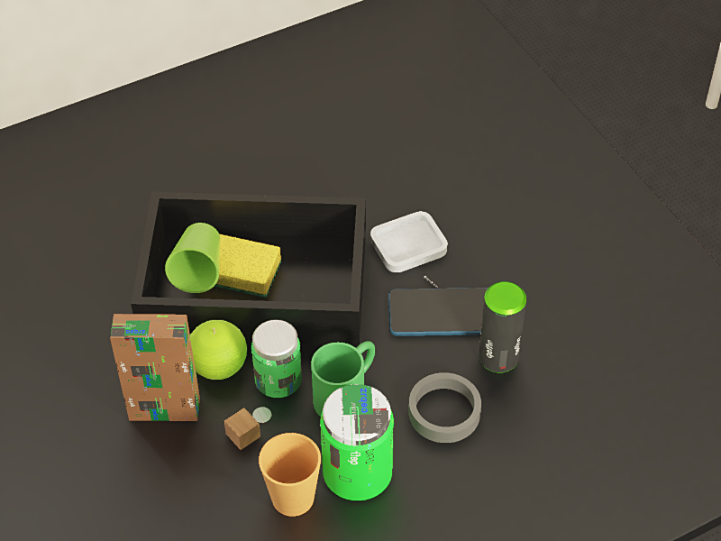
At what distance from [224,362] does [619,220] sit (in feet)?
2.040

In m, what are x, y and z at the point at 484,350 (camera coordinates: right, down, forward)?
(0.162, 0.104, 1.891)

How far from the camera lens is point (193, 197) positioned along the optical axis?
2.016m

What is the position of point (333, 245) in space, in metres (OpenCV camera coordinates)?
(-0.038, -0.035, 2.054)

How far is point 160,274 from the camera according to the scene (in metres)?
2.022

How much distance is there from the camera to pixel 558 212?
6.876 ft

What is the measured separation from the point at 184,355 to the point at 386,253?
39.1 centimetres

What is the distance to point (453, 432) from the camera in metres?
1.829

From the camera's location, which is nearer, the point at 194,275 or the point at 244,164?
the point at 194,275

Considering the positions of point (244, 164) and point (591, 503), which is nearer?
point (591, 503)

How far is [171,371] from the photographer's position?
5.854ft

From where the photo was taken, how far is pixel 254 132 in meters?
2.203

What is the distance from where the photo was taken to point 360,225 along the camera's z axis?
6.501ft

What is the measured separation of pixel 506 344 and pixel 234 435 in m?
0.366

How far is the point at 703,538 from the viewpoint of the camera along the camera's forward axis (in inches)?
107.29

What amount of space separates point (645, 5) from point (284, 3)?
5.394 ft

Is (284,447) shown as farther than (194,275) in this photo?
No
